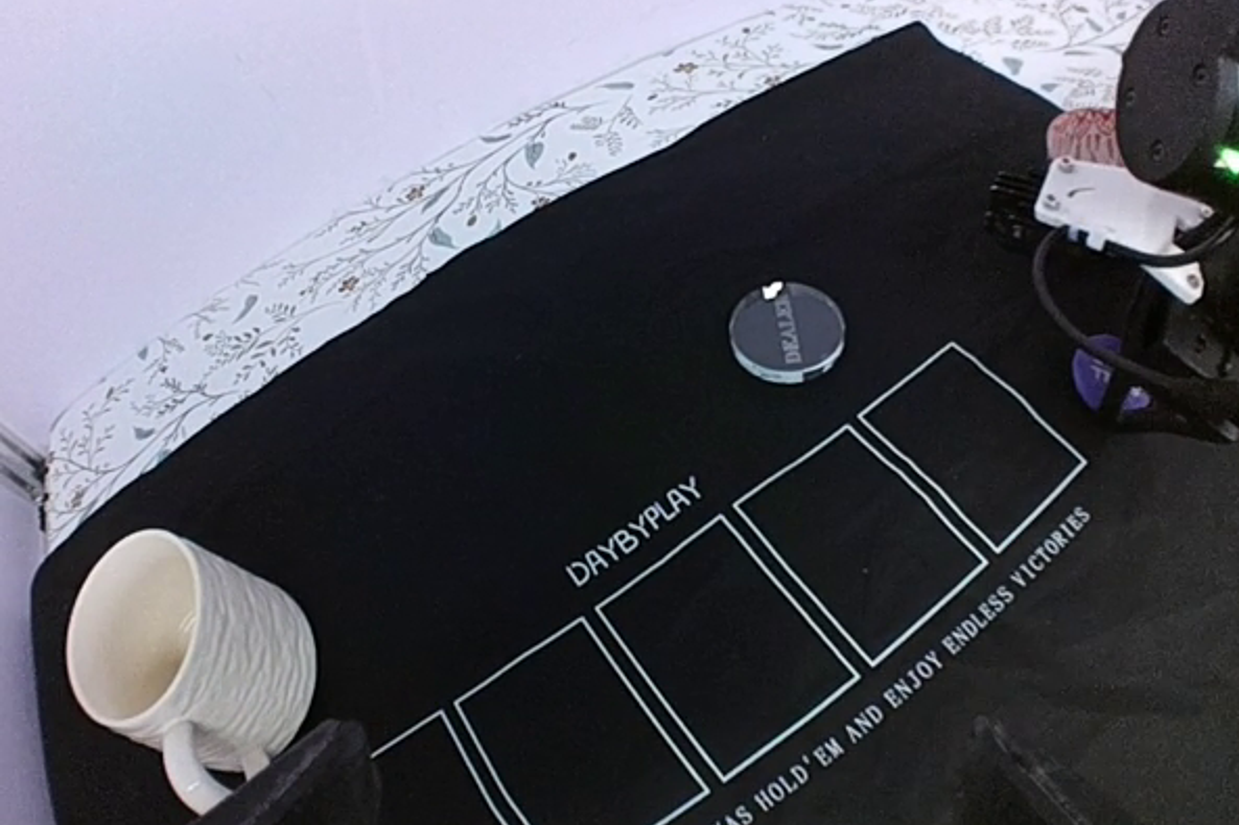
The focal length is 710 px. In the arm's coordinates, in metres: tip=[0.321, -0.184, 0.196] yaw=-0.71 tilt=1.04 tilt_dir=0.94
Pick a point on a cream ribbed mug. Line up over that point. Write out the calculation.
Cream ribbed mug: pixel (141, 635)
Going straight down, the gripper lands at: (724, 806)
Gap right in the image ≈ -0.278 m
Gap up in the image ≈ 0.049 m
Image right, in the arm's axes = (cos(yaw), sin(yaw)) = (cos(-0.71), sin(-0.71)) = (0.758, -0.652)
Image up, in the arm's axes = (-sin(yaw), cos(yaw)) = (0.652, 0.758)
Move = gap right * image right + gap up * image up = -0.278 * (0.758, -0.652) + 0.049 * (0.652, 0.758) = (-0.179, 0.218) m
Goal = tip + move = (0.321, -0.184) + (-0.179, 0.218) = (0.142, 0.034) m
Length of the move = sqrt((-0.179)^2 + 0.218^2) = 0.282 m
Lined up to begin with (within 0.02 m)? 0.282 >= 0.02, so no
